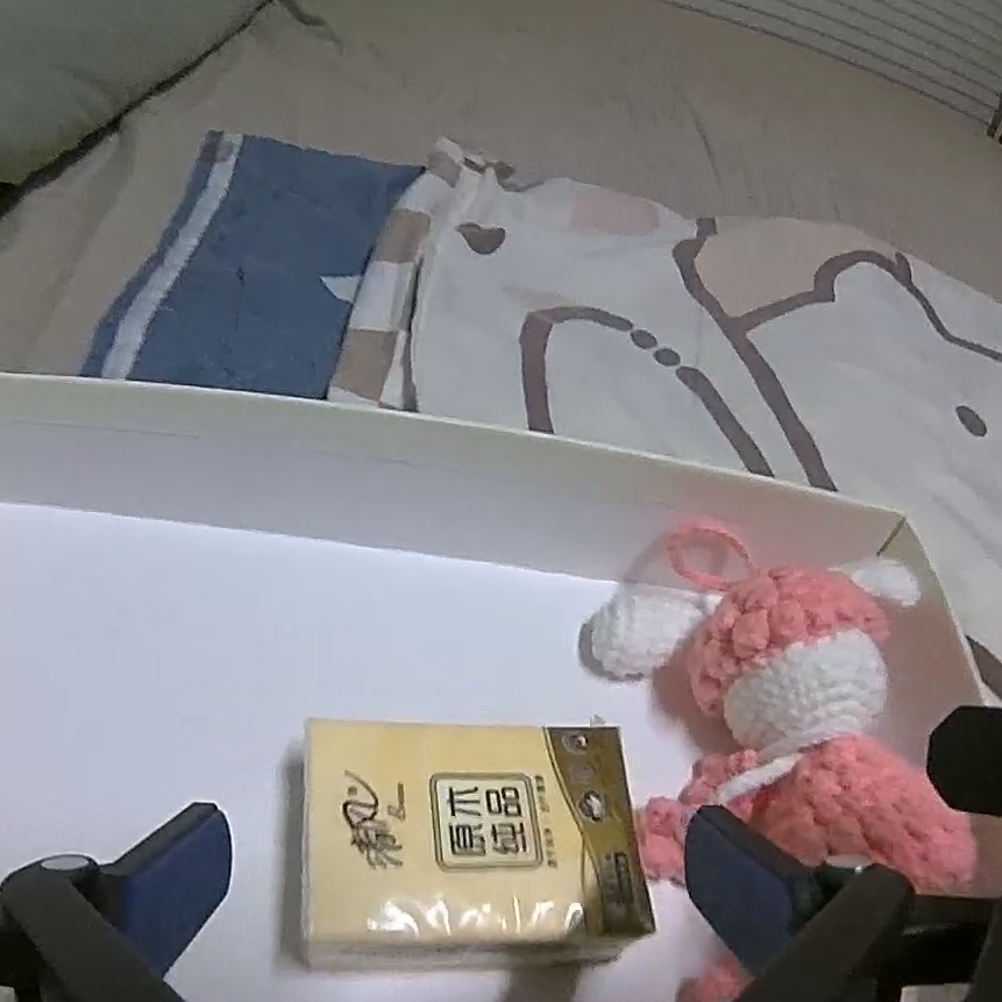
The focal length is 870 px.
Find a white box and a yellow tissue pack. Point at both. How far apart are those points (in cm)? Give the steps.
White box: at (42, 615), depth ≈ 22.1 cm
Yellow tissue pack: at (449, 841), depth ≈ 17.4 cm
Offset across the image ≈ 12.2 cm
Depth offset = 22.1 − 17.4 = 4.7 cm
Straight-line distance = √(offset across the image² + depth offset²) = √(12.2² + 4.7²) = 13.1 cm
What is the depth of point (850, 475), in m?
0.314
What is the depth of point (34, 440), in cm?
22.4
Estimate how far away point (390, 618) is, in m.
0.239
